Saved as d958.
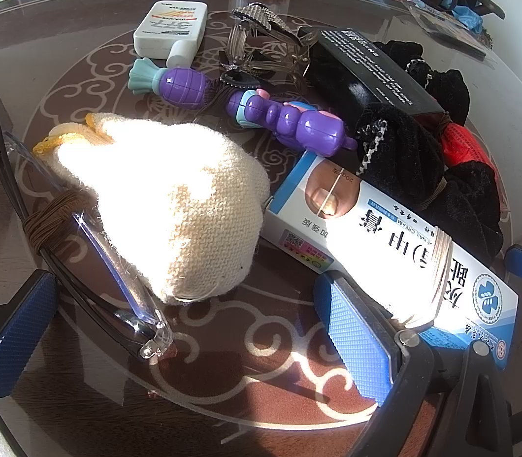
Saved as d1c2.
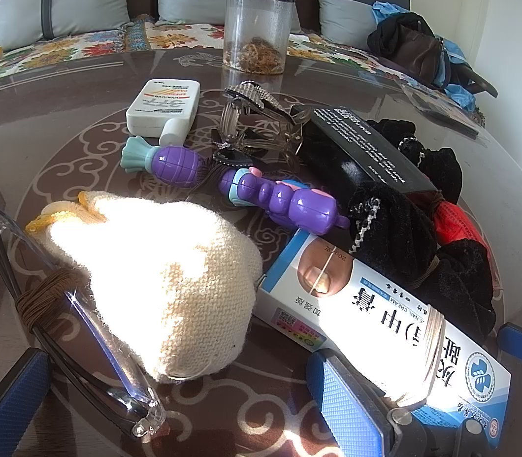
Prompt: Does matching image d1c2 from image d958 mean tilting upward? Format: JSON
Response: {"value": "yes"}

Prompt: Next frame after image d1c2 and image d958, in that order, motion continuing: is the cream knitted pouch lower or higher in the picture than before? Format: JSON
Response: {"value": "higher"}

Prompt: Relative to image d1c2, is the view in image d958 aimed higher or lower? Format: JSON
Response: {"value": "lower"}

